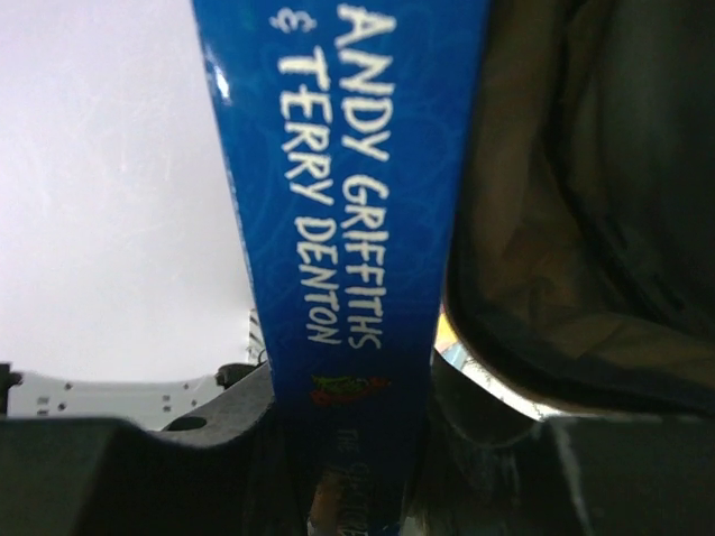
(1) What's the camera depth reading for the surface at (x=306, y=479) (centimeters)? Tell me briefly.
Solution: Roughly 9.8 centimeters from the viewpoint.
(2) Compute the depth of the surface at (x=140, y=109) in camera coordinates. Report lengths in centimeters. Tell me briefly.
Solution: The surface at (x=140, y=109) sits about 74.0 centimeters away.
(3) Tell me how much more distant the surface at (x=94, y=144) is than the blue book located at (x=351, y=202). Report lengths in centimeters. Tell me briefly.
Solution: Close to 66.5 centimeters.
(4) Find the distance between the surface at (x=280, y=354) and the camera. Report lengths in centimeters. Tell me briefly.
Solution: Close to 6.7 centimeters.
